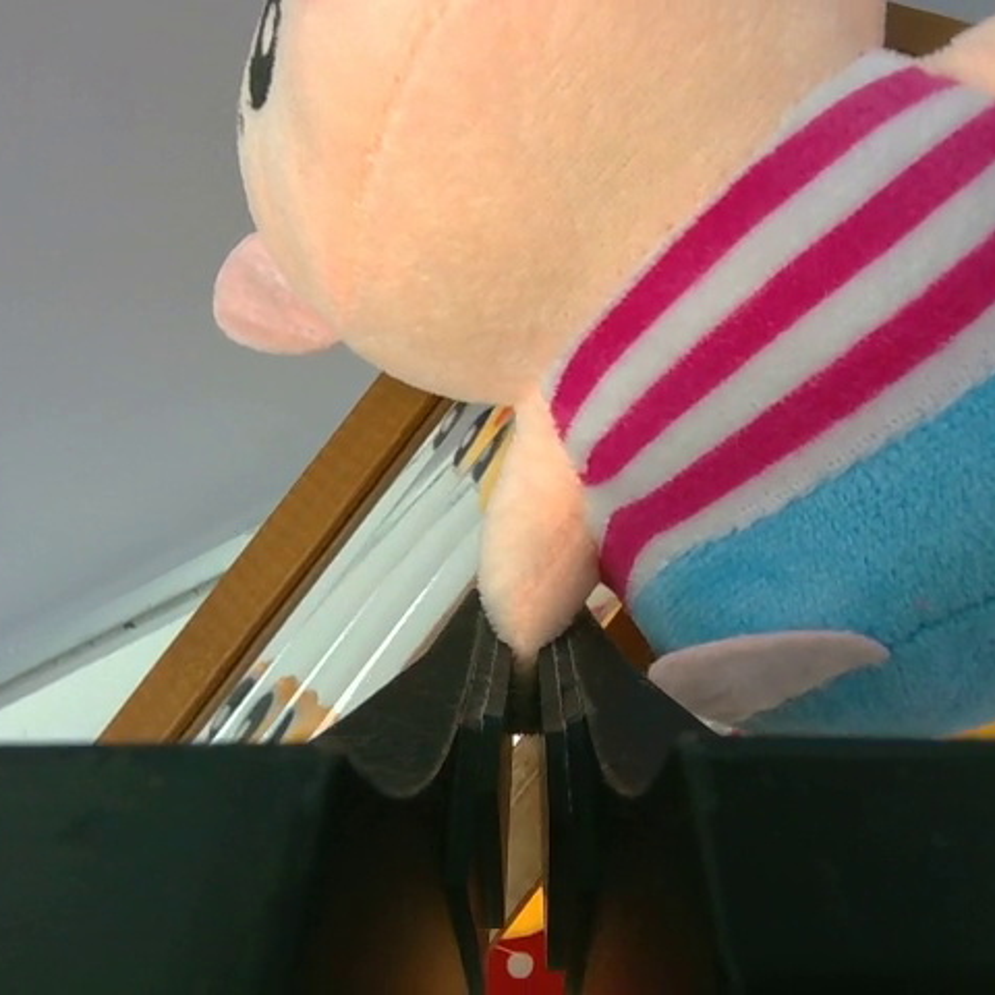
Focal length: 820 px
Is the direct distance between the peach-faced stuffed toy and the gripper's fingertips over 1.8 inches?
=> yes
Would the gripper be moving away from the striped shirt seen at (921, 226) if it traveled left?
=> yes
